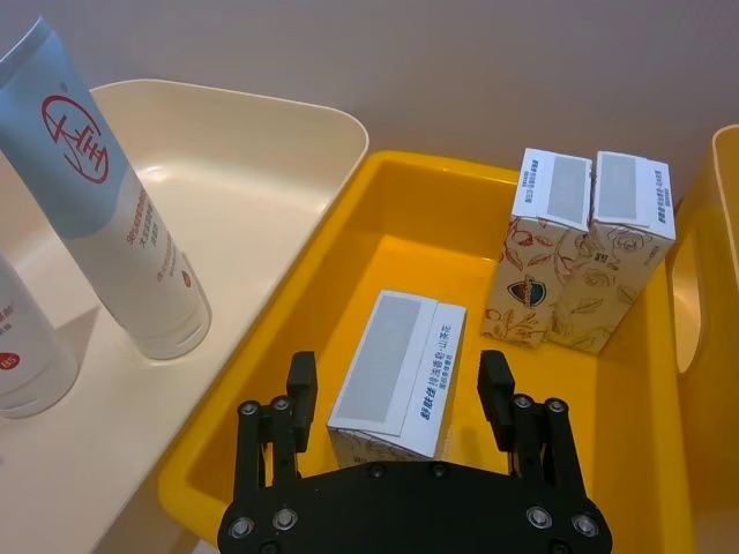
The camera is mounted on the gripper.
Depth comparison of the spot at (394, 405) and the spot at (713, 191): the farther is the spot at (713, 191).
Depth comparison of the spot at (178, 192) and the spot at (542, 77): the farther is the spot at (178, 192).
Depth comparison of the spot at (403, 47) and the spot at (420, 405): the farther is the spot at (403, 47).
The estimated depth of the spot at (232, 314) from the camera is 30.3 centimeters.
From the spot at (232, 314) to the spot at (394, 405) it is 18.7 centimeters.
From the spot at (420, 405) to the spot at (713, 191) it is 17.3 centimeters.
